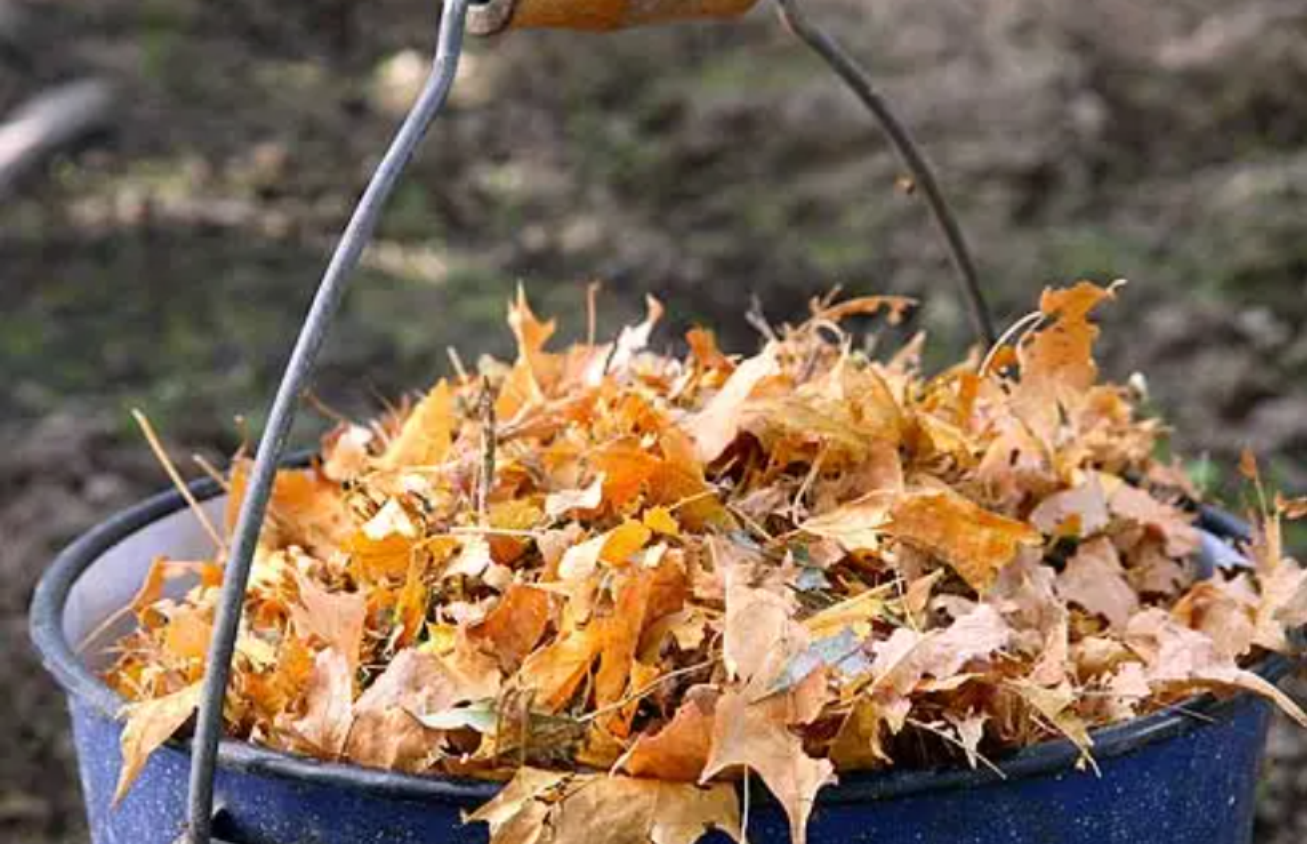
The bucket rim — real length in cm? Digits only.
28.0
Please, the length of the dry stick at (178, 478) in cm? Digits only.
4.4
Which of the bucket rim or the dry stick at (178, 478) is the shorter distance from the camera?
bucket rim
